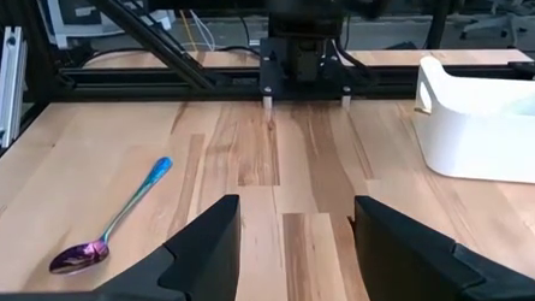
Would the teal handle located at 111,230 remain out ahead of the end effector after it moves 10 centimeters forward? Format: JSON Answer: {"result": true}
